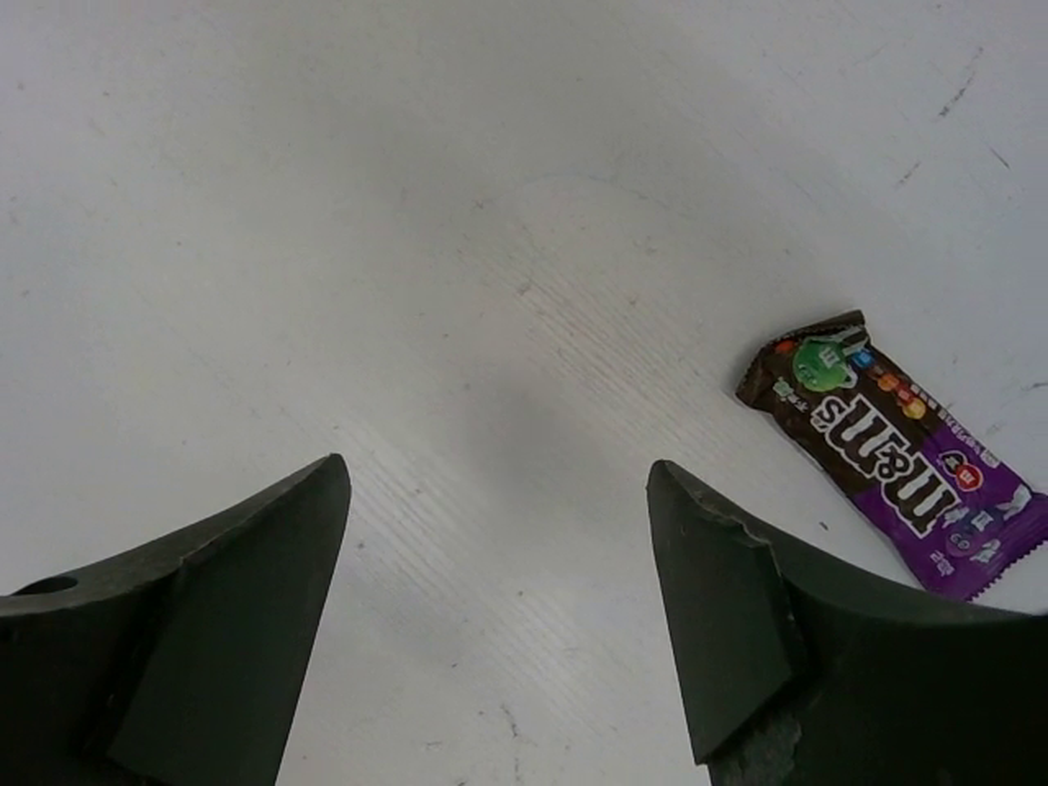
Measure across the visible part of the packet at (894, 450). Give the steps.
Real span ≈ 13.4 cm
Edge pixels: (781, 337), (1009, 565)
Span in the image = √((1009 - 781)² + (565 - 337)²) = 322 px
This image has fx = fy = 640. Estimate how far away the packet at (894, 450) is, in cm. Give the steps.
Depth = focal length · real span / span in the image = 640 · 13.4 / 322 = 26.6 cm
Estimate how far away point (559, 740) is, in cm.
28.1
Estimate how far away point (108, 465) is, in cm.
28.1
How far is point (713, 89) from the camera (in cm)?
27.0
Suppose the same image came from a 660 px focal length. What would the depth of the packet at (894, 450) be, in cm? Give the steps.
Depth = focal length · real span / span in the image = 660 · 13.4 / 322 = 27.5 cm
